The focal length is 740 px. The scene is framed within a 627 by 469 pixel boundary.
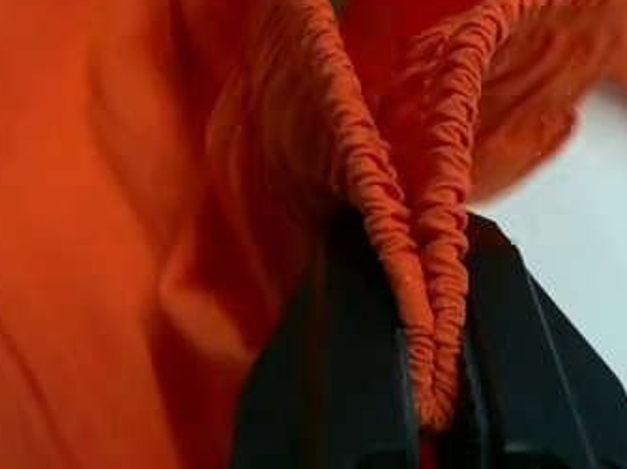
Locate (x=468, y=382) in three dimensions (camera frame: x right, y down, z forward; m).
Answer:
(0.013, 0.012, 0.063)

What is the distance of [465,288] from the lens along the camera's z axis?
0.222 feet

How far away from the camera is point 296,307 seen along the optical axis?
0.070m

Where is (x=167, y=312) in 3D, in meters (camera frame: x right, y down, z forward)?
(-0.026, 0.014, 0.133)

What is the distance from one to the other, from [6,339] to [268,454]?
0.082 meters

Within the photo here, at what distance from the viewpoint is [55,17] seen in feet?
0.511

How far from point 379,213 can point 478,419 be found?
2.0cm

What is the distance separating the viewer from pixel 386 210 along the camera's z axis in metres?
0.070

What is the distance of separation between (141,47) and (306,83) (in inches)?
3.74

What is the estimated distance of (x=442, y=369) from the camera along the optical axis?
0.065 m

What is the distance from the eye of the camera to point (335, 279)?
0.068 m

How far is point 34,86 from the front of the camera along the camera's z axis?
0.484 ft

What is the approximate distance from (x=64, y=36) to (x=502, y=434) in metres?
0.132

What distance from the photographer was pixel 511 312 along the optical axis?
6.7 centimetres

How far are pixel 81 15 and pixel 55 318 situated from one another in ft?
0.229

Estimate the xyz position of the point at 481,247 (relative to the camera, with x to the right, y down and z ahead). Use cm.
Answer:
(1.6, 0.1, 7.2)

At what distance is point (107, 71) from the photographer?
158 mm
